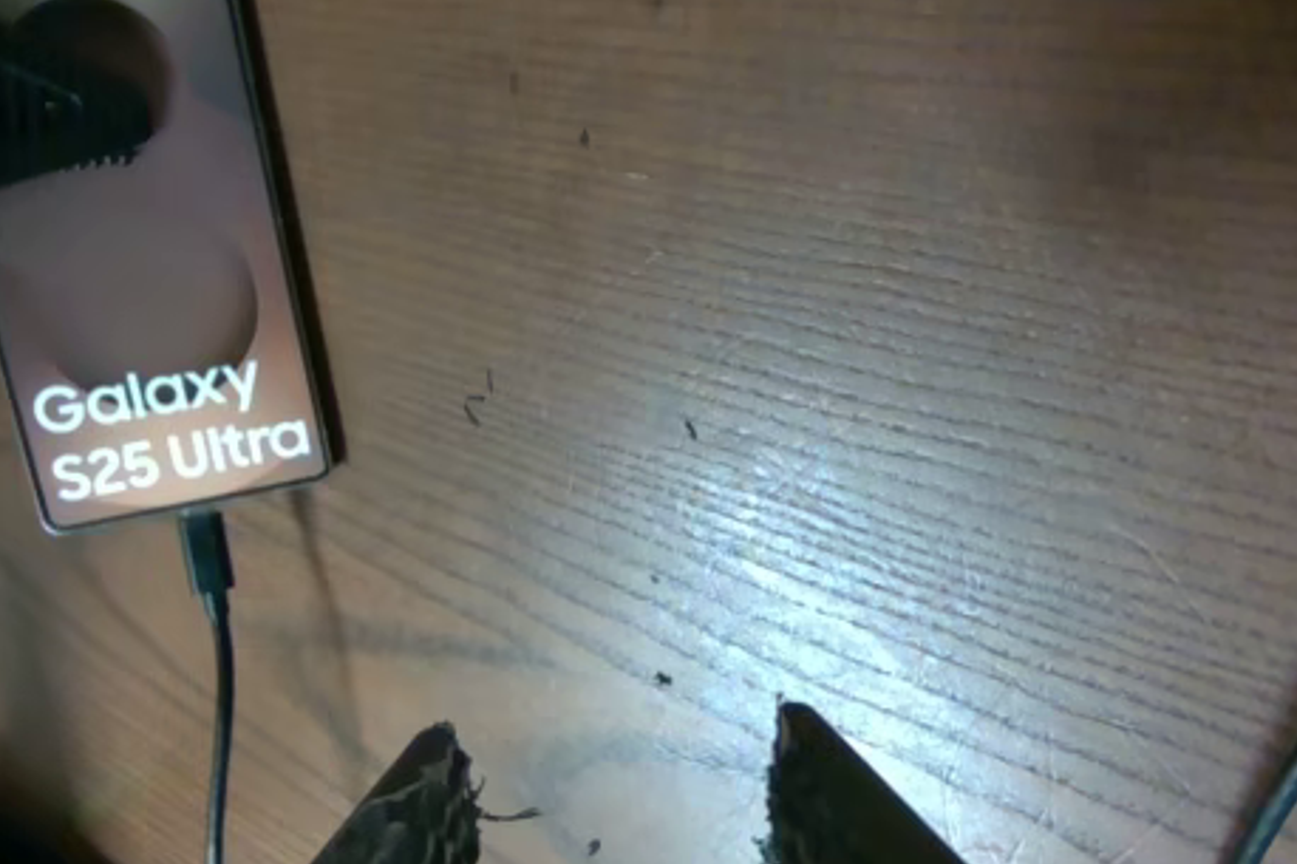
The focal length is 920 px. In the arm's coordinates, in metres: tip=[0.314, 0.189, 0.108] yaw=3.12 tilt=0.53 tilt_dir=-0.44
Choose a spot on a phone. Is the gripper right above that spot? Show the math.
Phone: at (131, 256)
Spot straight below the gripper: (856, 508)
Offset right in the image: about -0.194 m
Offset up in the image: about 0.051 m
Image right, in the arm's axes = (cos(yaw), sin(yaw)) = (cos(3.12), sin(3.12)) = (-1.000, 0.022)
Image up, in the arm's axes = (-sin(yaw), cos(yaw)) = (-0.022, -1.000)
Move = offset right * image right + offset up * image up = -0.194 * (-1.000, 0.022) + 0.051 * (-0.022, -1.000) = (0.193, -0.055) m
Goal = tip + move = (0.314, 0.189) + (0.193, -0.055) = (0.507, 0.134) m
Length of the move = sqrt(0.193^2 + (-0.055)^2) = 0.201 m
Lined up (within 0.02 m)? 0.201 >= 0.02, so no
